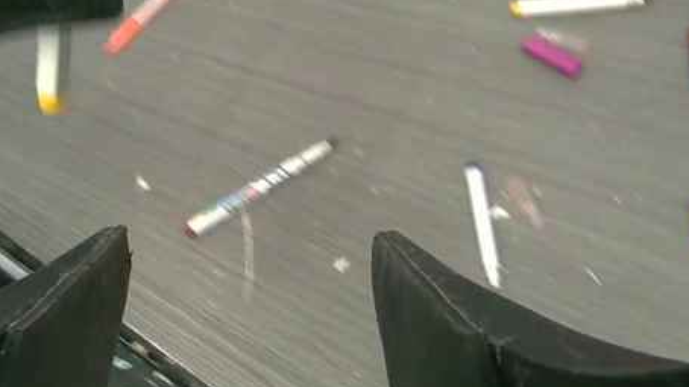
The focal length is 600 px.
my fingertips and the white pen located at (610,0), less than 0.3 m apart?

No

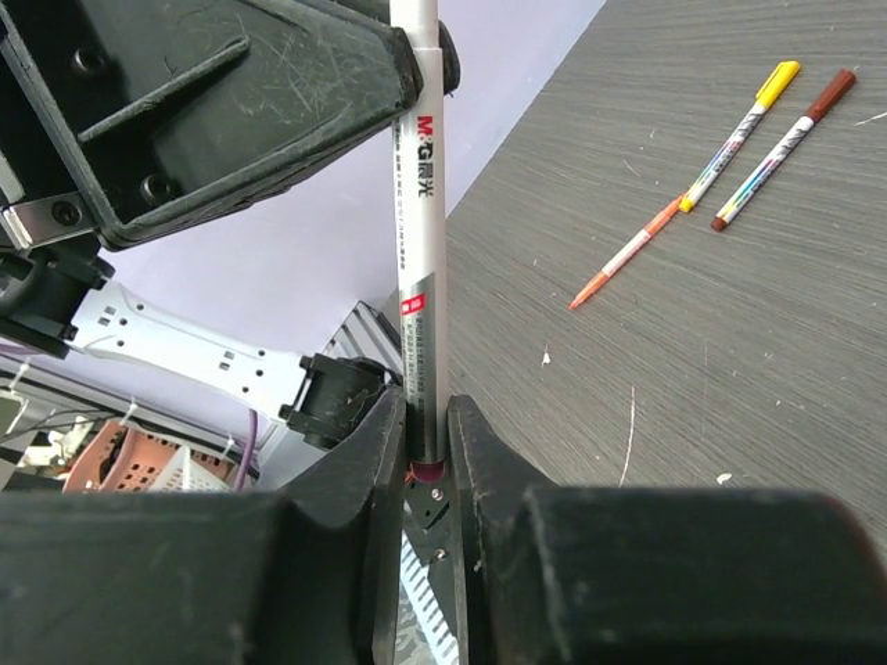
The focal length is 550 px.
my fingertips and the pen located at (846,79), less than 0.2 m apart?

No

